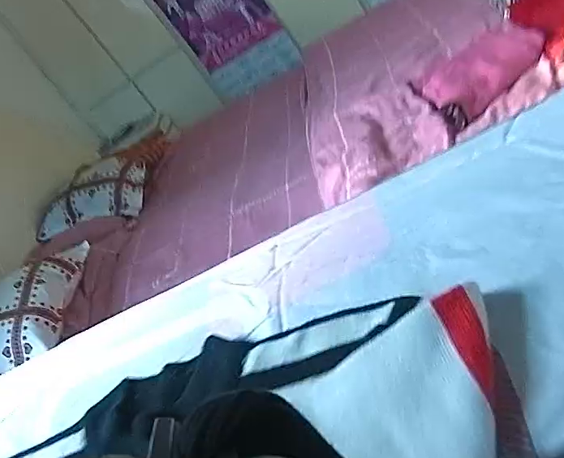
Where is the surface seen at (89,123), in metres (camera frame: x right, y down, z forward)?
(-0.930, -0.535, 2.855)

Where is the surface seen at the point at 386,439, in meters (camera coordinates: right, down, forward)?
(0.053, 0.101, 0.280)

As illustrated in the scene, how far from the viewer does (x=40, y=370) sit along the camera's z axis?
1.902 ft

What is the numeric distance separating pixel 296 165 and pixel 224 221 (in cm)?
21.5

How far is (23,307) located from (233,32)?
175.8 centimetres

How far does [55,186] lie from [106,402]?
2.020 meters

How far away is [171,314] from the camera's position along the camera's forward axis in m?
0.514

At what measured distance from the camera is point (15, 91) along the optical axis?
2450mm

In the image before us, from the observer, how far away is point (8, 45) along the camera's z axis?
8.361 ft

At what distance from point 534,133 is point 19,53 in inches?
106.09

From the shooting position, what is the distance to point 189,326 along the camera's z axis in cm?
48.2

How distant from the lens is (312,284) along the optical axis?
433 millimetres

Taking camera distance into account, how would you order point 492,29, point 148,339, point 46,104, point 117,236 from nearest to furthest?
1. point 148,339
2. point 492,29
3. point 117,236
4. point 46,104

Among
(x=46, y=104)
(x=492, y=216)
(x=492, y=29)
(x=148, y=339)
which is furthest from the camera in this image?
(x=46, y=104)

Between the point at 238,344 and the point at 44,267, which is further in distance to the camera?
the point at 44,267

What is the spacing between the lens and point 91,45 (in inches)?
104.80

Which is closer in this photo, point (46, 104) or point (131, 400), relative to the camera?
point (131, 400)

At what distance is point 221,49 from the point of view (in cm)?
268.2

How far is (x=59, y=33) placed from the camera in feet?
8.603

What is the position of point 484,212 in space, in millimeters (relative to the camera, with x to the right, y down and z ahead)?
(137, -13, 395)

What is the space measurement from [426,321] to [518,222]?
0.105 meters

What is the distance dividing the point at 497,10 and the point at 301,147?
0.601 m

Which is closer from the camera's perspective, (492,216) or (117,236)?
(492,216)
